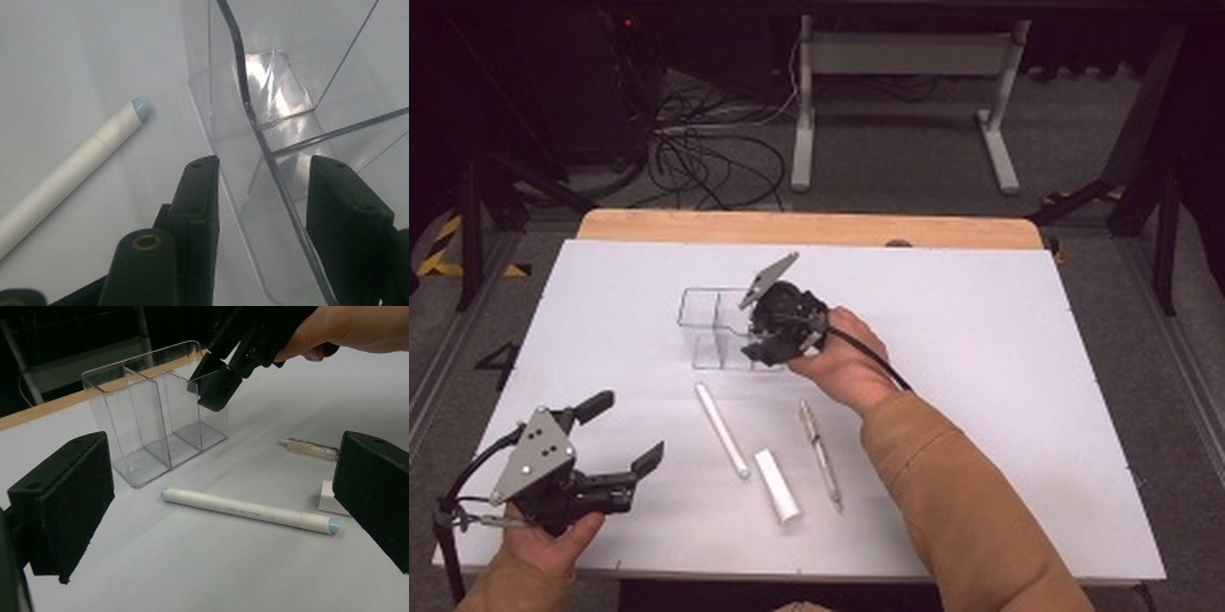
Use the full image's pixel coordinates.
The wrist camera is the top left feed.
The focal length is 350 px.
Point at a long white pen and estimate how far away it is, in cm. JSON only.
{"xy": [15, 234], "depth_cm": 14.9}
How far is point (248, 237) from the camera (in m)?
0.16
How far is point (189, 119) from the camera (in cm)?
18.3
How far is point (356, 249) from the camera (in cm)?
7.0
